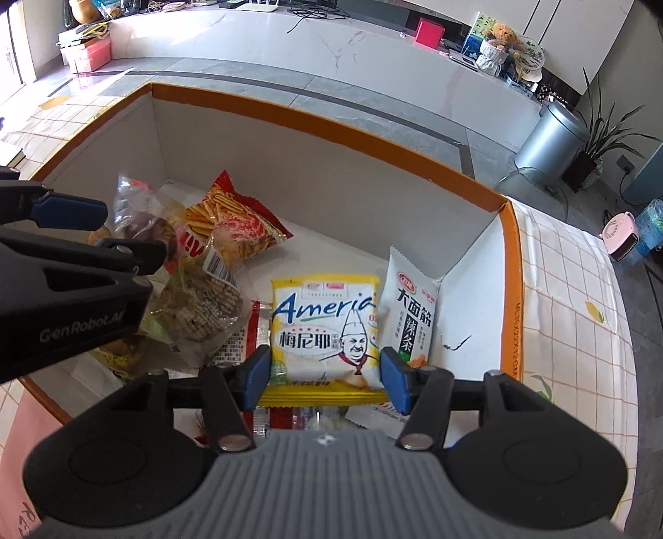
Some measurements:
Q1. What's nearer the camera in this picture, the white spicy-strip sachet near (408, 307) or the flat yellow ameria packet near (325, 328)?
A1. The flat yellow ameria packet.

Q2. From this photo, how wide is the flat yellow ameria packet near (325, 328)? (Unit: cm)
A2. 4.7 centimetres or so.

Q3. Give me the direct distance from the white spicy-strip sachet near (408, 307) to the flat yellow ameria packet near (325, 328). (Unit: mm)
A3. roughly 99 millimetres

